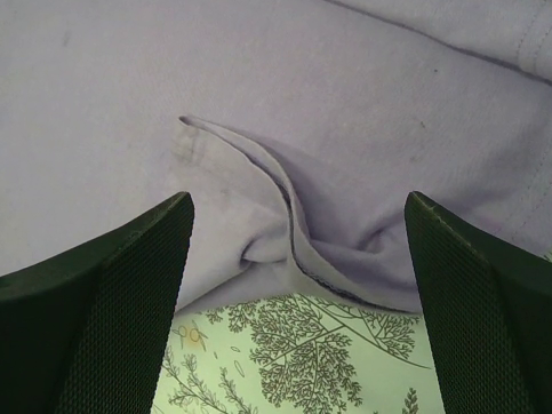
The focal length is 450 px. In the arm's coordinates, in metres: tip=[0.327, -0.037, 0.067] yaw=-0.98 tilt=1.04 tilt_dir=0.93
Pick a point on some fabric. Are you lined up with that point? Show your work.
Fabric: at (87, 56)
Spot straight below the gripper: (361, 197)
Error right in the picture ≈ -0.195 m
Error up in the picture ≈ 0.088 m
Picture right, in the arm's axes = (cos(yaw), sin(yaw)) = (cos(-0.98), sin(-0.98)) = (0.557, -0.830)
Picture up, in the arm's axes = (-sin(yaw), cos(yaw)) = (0.830, 0.557)
Move = error right × picture right + error up × picture up = -0.195 × (0.557, -0.830) + 0.088 × (0.830, 0.557) = (-0.036, 0.211) m
Goal = tip + move = (0.327, -0.037) + (-0.036, 0.211) = (0.291, 0.174) m
Length of the move = √((-0.036)² + 0.211²) = 0.214 m
Lined up (within 0.02 m)? 0.214 ≥ 0.02, so no
